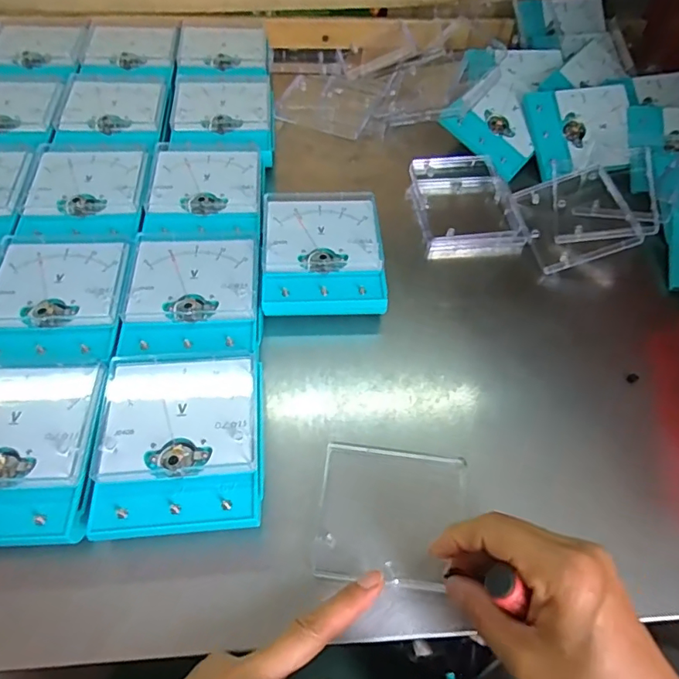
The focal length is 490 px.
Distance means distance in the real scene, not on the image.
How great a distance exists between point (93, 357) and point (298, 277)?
0.526 feet

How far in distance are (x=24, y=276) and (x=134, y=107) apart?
222 millimetres

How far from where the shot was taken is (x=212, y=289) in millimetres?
380

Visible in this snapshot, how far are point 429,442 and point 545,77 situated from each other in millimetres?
453

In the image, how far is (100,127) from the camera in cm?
48.2

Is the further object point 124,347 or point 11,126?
point 11,126

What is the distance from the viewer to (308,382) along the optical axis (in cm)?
37.8

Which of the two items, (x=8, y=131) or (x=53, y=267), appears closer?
(x=53, y=267)

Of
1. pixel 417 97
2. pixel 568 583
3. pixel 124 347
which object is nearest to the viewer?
pixel 568 583

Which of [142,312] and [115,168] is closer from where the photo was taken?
[142,312]

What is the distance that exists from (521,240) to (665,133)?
20.5 centimetres

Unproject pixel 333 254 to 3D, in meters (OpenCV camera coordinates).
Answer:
(-0.005, -0.070, 0.405)

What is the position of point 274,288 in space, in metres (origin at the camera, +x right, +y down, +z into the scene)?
(-0.051, -0.040, 0.388)

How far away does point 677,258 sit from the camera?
0.447 m

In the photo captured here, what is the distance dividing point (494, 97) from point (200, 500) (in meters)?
0.483

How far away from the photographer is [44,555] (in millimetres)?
306

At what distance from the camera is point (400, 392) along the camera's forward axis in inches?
14.90

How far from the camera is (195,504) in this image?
29.9 cm

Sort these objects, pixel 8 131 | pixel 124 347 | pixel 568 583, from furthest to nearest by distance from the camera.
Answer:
1. pixel 8 131
2. pixel 124 347
3. pixel 568 583

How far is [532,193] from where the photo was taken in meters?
0.489

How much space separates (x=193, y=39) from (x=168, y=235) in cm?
29.6

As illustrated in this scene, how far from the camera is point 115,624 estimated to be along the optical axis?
0.297 meters

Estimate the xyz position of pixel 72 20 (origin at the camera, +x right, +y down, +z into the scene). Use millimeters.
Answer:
(-307, -367, 568)
